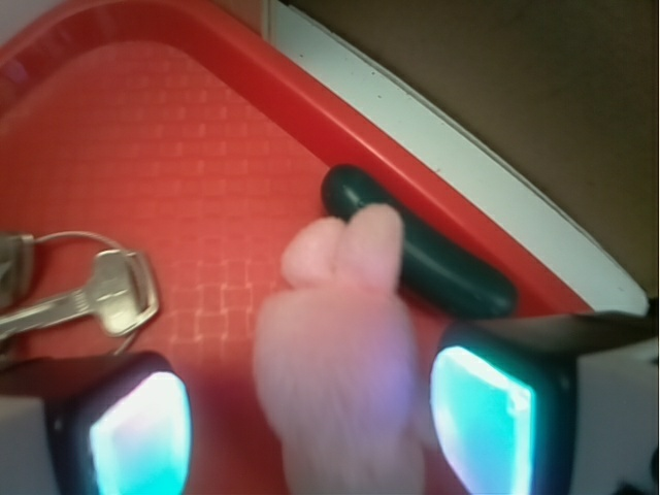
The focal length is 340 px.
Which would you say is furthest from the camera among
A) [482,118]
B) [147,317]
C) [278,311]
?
[482,118]

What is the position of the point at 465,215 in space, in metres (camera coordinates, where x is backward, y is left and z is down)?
(-0.117, -0.053, -0.013)

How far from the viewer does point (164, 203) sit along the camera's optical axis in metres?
0.122

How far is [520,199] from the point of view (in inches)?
5.71

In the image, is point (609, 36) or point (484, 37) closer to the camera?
point (609, 36)

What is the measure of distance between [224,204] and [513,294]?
0.102 m

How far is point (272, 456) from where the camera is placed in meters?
0.103

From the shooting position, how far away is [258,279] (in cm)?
11.8

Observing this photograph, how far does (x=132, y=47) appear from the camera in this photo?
5.49 inches

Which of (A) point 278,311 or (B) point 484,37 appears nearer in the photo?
(A) point 278,311

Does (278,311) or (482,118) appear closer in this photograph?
(278,311)

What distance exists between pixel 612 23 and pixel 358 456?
139mm

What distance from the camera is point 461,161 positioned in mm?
146

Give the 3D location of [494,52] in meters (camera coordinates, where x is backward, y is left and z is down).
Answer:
(-0.120, -0.068, -0.075)

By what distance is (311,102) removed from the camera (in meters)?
0.124

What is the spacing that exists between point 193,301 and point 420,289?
0.074m

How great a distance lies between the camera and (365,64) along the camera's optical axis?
154mm

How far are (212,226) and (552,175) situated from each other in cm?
14.2

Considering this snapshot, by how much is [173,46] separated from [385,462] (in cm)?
16.9

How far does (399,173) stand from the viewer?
0.393 feet

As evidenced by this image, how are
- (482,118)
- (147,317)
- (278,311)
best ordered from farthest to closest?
1. (482,118)
2. (147,317)
3. (278,311)

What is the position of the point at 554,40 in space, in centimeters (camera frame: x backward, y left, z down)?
(-10.4, -8.0, -7.1)

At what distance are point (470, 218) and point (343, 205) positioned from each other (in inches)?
1.75
